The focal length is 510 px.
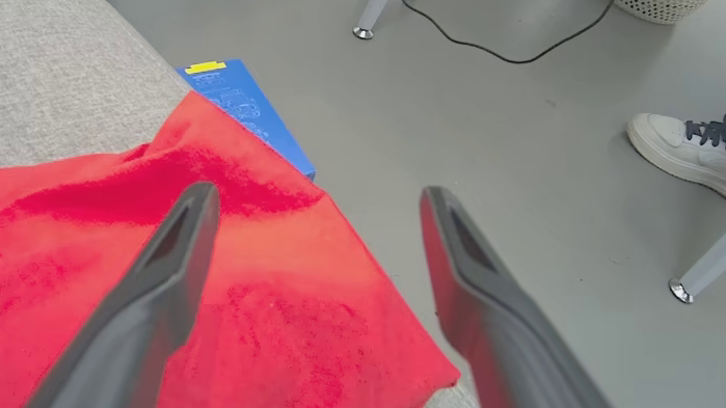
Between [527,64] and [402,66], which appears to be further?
[527,64]

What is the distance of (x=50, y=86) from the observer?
0.241 metres

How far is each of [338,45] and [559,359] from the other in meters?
1.156

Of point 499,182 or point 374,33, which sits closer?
point 499,182

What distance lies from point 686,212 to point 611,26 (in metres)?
0.572

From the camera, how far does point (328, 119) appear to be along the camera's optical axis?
3.296ft

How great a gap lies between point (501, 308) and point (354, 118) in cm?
96.6

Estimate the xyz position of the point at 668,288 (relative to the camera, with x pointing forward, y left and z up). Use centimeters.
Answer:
(101.1, -55.1, -15.0)

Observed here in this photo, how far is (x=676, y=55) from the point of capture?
145.8cm

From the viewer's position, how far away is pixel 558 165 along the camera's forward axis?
1.117 m

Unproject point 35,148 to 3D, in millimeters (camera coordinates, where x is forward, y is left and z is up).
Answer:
(213, 147, 24)

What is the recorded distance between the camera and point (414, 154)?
1.036m

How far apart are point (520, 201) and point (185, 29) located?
774mm

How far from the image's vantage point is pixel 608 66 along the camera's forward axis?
1.398 metres

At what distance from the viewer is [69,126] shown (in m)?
0.228

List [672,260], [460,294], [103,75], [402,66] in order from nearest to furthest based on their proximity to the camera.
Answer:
[460,294] < [103,75] < [672,260] < [402,66]

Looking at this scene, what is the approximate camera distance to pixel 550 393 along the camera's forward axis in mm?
69
